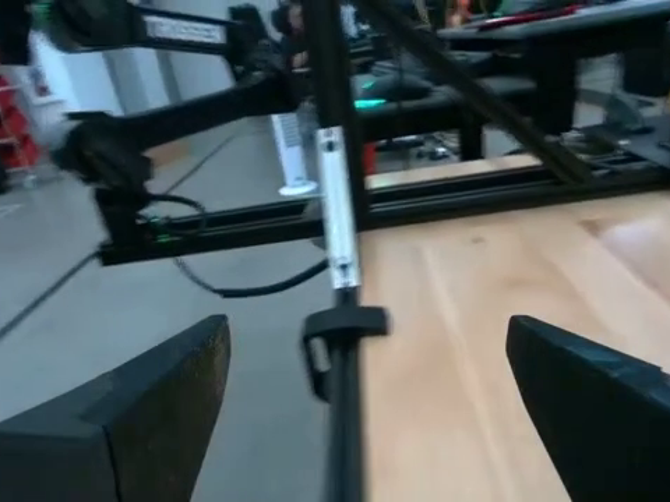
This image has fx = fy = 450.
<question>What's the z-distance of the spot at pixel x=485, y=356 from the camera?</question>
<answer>I'd estimate 264 millimeters.</answer>
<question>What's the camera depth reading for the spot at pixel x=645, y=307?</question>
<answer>280 millimeters or so.</answer>
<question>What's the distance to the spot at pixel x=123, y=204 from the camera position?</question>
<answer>The spot at pixel x=123, y=204 sits about 454 millimeters away.</answer>
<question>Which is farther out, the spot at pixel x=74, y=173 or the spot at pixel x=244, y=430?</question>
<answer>The more distant is the spot at pixel x=244, y=430.</answer>
